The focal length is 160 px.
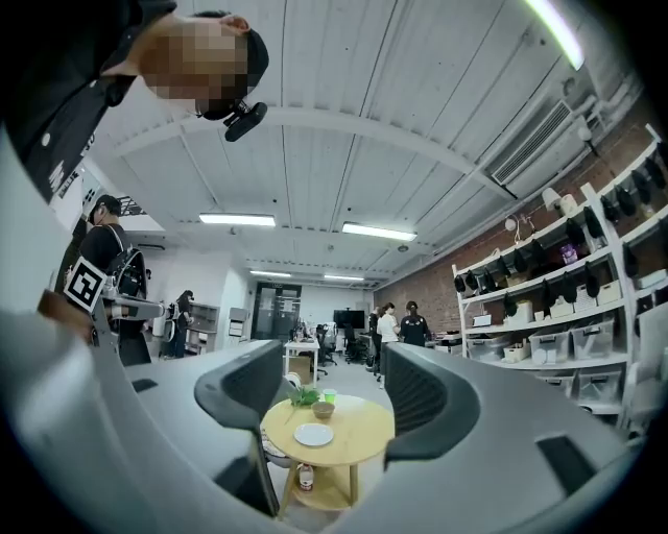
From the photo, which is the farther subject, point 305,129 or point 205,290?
point 205,290

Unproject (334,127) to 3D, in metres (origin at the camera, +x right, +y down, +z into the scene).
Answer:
(0.026, -1.211, 1.129)

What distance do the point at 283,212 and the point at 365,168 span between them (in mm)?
1543

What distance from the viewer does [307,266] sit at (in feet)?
16.501

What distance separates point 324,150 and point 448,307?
3567 mm

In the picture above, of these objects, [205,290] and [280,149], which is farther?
[205,290]

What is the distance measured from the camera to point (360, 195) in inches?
86.34

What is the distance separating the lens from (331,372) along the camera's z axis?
11.091 feet

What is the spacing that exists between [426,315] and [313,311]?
12.846ft

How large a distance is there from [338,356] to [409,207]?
5.269m

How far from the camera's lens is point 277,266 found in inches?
194.56

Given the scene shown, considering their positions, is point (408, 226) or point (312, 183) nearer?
point (312, 183)

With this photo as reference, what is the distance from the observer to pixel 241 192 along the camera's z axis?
2119 mm

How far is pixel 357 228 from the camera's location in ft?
7.511

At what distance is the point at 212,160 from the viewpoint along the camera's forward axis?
1.523 metres

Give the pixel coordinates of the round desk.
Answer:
(365, 422)

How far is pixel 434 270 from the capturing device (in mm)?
3333

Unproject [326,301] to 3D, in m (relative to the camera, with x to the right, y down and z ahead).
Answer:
(-0.215, 1.448, 6.053)
